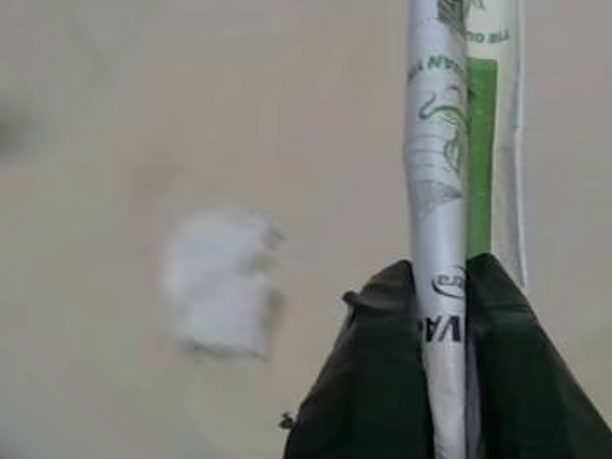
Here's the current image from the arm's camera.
From where the camera sits, does the flat white-and-green wrapper at [455, 58] lie nearer than the spot at pixel [80, 2]? (yes/no)
Answer: Yes
Between the flat white-and-green wrapper at [455, 58] and the spot at pixel [500, 106], what's the distance? A rough figure will do.
Answer: 3cm
closest to cam between the spot at pixel [500, 106] and the spot at pixel [460, 241]?
Answer: The spot at pixel [460, 241]
What distance is the spot at pixel [247, 77] from the camera at? A rough figure will do.
Answer: 36cm
